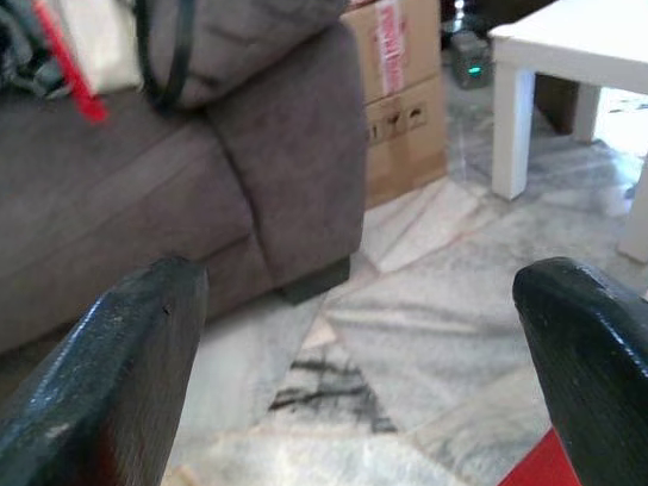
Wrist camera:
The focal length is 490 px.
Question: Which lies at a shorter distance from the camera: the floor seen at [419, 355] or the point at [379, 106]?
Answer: the floor seen at [419, 355]

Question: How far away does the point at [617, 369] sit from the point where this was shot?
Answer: 66 mm

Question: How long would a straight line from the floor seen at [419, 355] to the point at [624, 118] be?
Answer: 805 mm

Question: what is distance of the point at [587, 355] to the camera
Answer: 72 mm

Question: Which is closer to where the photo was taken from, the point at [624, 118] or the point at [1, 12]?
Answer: the point at [1, 12]

